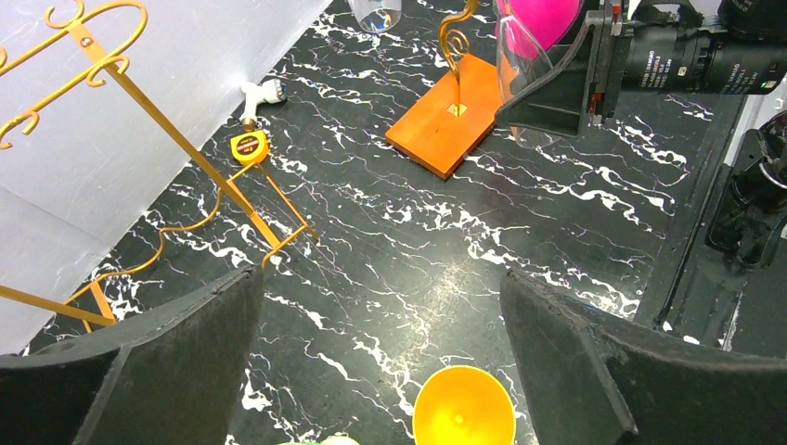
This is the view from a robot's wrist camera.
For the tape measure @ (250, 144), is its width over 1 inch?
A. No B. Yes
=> B
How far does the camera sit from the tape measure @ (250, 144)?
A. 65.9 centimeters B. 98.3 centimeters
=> A
